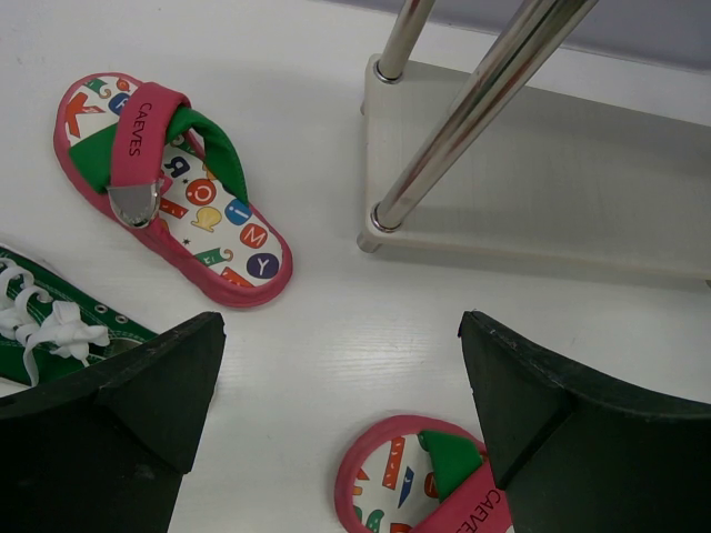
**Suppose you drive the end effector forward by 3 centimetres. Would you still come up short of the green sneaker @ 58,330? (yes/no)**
Yes.

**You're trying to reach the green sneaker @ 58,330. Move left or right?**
Left.

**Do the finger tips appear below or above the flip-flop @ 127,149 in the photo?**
Below.

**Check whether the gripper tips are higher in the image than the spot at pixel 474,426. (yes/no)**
Yes.

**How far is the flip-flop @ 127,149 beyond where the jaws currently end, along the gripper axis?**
203 millimetres.

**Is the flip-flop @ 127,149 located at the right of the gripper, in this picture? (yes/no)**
No.

